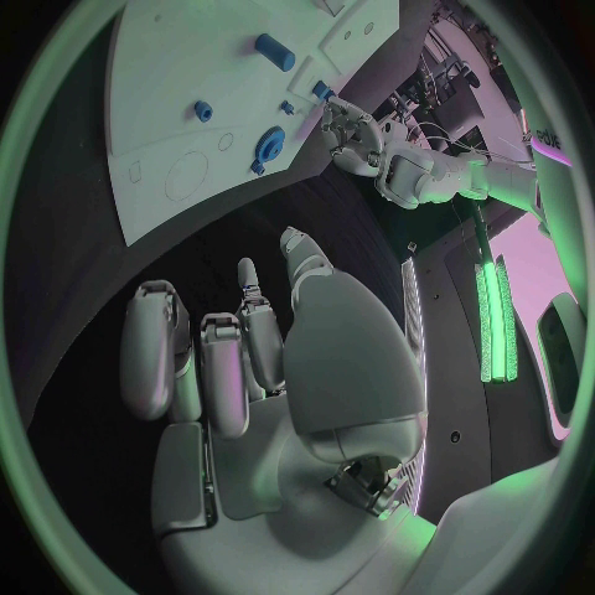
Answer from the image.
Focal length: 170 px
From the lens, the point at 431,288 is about 2200mm away.
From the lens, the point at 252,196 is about 386mm away.
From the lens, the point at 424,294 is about 2280mm away.
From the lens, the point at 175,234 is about 235mm away.
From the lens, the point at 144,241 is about 174mm away.
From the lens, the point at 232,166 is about 227mm away.
